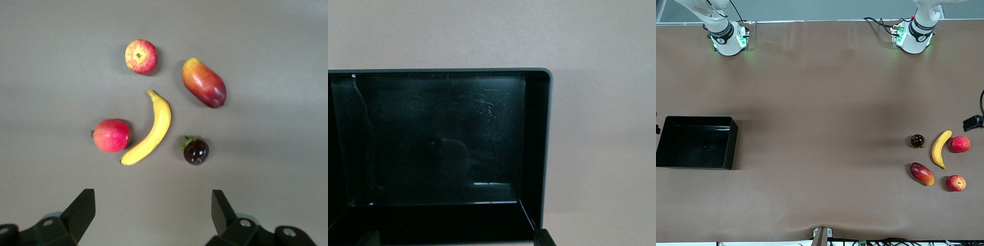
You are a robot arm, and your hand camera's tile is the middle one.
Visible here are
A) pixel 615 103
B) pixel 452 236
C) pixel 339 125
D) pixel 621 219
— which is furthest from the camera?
pixel 621 219

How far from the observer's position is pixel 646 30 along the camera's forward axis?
0.42m

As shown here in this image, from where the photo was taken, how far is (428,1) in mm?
382

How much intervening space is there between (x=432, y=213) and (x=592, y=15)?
0.40 m

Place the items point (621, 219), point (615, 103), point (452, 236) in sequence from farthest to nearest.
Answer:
point (621, 219), point (615, 103), point (452, 236)

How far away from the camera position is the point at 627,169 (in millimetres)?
467

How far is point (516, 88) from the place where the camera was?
421 mm

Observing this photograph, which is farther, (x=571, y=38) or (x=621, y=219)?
(x=621, y=219)

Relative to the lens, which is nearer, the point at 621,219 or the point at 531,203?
the point at 531,203

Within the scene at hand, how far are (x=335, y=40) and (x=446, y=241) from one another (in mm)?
340

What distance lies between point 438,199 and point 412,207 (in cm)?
4.8

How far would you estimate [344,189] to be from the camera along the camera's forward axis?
0.42 metres

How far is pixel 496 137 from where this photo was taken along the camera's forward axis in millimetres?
434

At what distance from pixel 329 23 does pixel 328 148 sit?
185 millimetres

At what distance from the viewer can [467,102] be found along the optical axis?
1.369 feet

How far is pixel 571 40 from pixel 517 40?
0.272ft

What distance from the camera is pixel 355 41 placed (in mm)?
382

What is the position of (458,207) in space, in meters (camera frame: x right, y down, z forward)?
(-0.058, 0.147, 0.445)

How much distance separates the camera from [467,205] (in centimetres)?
44.8

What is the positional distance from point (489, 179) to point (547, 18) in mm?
272

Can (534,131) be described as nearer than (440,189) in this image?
Yes

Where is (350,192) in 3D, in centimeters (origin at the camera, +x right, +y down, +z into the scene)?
(-24.5, 12.0, 42.7)

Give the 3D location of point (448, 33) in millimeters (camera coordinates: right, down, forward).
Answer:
(-65, -133, 393)
